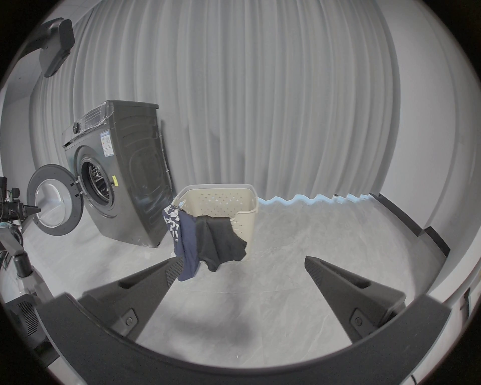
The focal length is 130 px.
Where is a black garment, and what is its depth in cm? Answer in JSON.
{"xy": [219, 245], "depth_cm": 51.7}
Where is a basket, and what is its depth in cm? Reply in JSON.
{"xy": [233, 201], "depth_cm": 73.9}
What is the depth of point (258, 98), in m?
0.764
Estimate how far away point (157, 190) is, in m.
0.744
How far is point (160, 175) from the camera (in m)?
0.777
